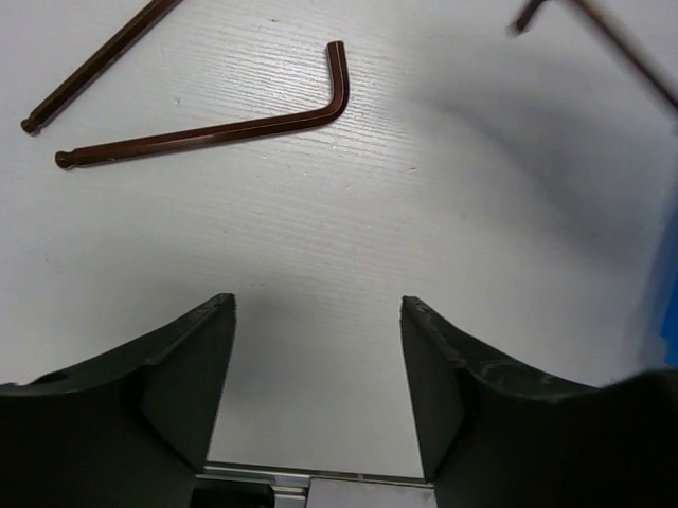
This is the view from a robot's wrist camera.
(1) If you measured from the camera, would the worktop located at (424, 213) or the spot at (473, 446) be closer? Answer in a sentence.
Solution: Of the worktop located at (424, 213) and the spot at (473, 446), the lower depth value goes to the spot at (473, 446).
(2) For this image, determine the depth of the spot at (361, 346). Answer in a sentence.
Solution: Looking through the camera, the spot at (361, 346) is about 29.2 cm away.
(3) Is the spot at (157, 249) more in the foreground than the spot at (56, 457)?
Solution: no
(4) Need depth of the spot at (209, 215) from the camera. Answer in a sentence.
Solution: Measured from the camera, the spot at (209, 215) is 26.1 cm away.
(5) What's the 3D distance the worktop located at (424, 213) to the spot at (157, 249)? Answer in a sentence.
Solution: The distance separating the worktop located at (424, 213) and the spot at (157, 249) is roughly 17.5 cm.
